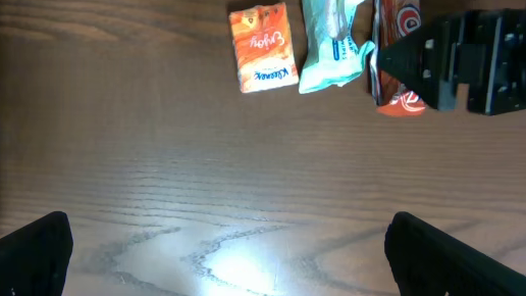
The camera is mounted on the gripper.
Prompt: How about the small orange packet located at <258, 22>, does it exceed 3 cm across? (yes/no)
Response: yes

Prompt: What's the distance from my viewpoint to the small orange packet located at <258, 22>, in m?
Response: Around 0.29 m.

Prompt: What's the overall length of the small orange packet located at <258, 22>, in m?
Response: Somewhere around 0.07 m.

